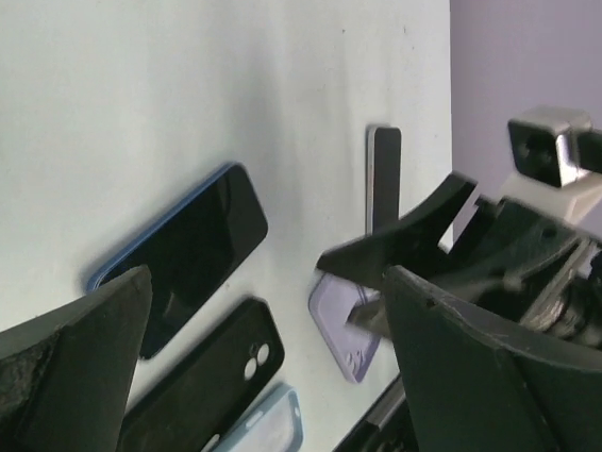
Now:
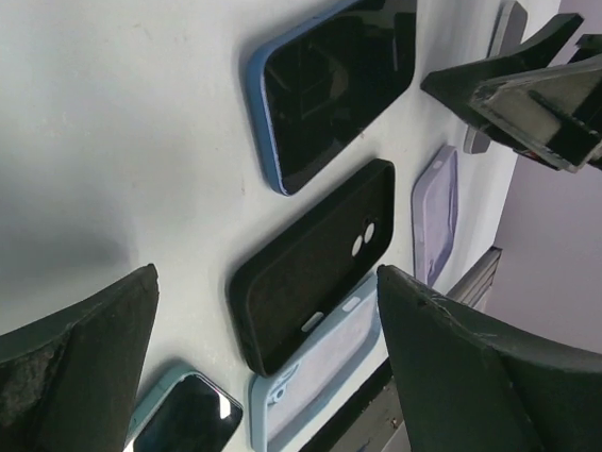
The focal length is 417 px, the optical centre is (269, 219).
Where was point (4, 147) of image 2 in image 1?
out of view
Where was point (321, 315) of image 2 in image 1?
[218, 437]
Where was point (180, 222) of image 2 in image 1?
hidden
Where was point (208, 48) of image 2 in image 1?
[52, 287]
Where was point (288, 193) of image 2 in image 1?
[145, 359]
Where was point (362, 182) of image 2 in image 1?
[233, 323]
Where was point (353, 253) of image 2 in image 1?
[247, 377]
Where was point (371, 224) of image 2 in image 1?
[264, 347]
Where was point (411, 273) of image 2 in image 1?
[335, 369]
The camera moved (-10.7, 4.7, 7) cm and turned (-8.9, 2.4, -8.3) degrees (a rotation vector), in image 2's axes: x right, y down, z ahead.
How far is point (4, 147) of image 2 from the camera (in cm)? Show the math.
Same point in image 1: out of view, so can't triangulate
Estimated depth ≈ 11.1 cm
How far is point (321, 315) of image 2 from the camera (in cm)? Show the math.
Same point in image 1: (218, 437)
Lens distortion: small
Without the rotation = (218, 437) rotated by (8.9, -2.4, 8.3) degrees = (179, 352)
Shift in x = 179 − 321 = -142 px
Pixels from centre = 179 − 269 = -90 px
Depth = (focal length × move right − pixels from centre × move ahead) ÷ shift = (417 × (-10.7) − (-90) × 7) ÷ (-142) = (-4461.9 − (-630)) ÷ (-142) = -3831.9 ÷ (-142) = 27.0 cm
